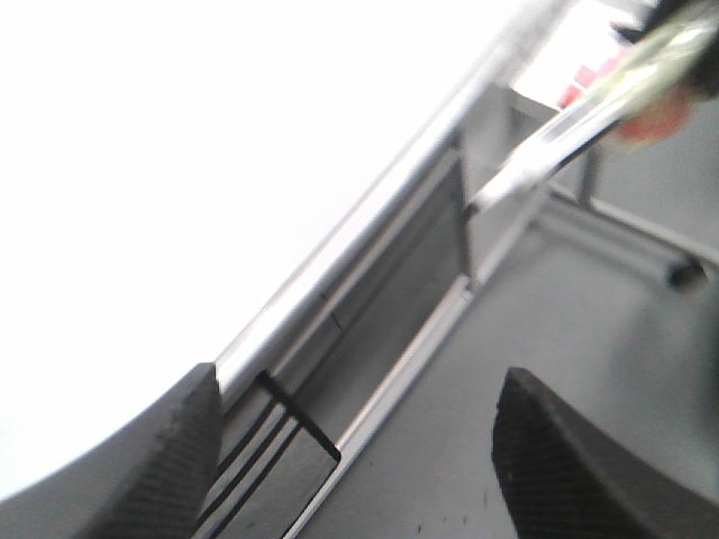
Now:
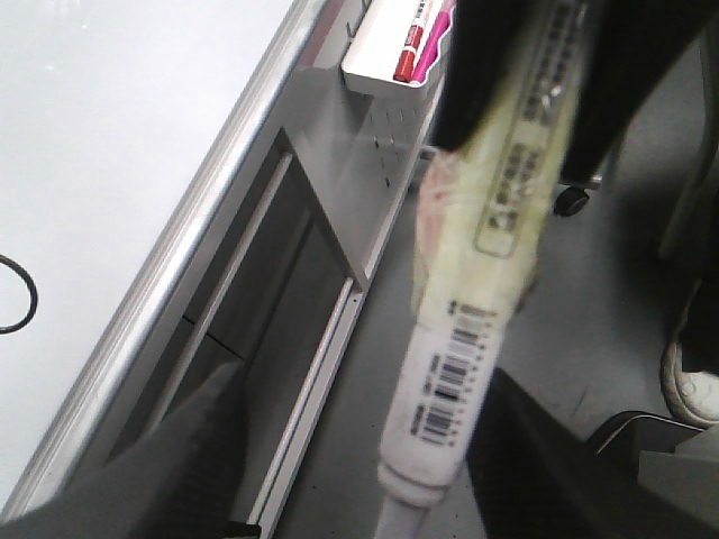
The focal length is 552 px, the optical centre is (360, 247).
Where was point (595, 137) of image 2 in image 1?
moved
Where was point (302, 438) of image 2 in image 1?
[391, 397]
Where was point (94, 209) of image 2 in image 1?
[343, 142]
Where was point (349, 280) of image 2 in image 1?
[463, 276]
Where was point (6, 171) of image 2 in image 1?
[303, 100]
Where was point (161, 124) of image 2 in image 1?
[397, 94]
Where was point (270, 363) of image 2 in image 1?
[358, 342]
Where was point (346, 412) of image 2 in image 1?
[416, 405]
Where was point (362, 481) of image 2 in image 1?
[417, 470]
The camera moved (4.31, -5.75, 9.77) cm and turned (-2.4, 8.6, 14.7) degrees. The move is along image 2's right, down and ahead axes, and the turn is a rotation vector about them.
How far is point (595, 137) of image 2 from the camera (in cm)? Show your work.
Same point in image 1: it moved, so can't triangulate
Depth by eye ≈ 8.6 cm
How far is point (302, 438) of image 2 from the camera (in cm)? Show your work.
Same point in image 1: (391, 397)
Lens distortion: small
Corrected for the turn = (391, 397) rotated by (2.4, -8.6, -14.7) degrees = (343, 370)
Disparity in y = 370 - 438 = -68 px
Pixels from centre = 370 - 247 = 123 px
Depth = (focal length * move down - pixels from centre * move ahead) / disparity = (552 * (-5.75) - 123 * 9.77) / (-68) = (-3174 - 1201.71) / (-68) = -4375.71 / (-68) = 64.3 cm
